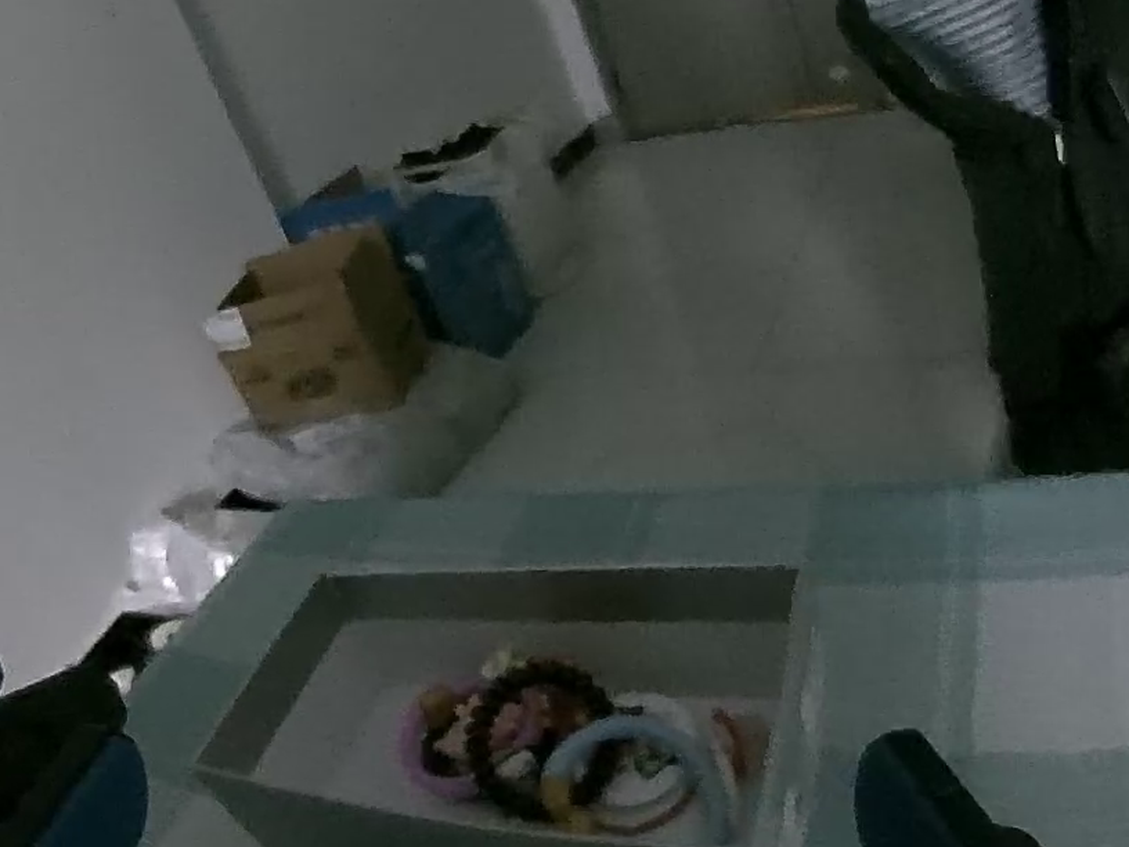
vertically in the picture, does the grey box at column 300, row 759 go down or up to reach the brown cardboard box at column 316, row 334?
up
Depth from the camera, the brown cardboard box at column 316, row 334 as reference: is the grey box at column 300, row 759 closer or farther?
closer
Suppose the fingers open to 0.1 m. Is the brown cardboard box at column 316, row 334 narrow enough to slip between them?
No.
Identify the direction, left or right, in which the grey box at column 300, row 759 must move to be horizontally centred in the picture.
right
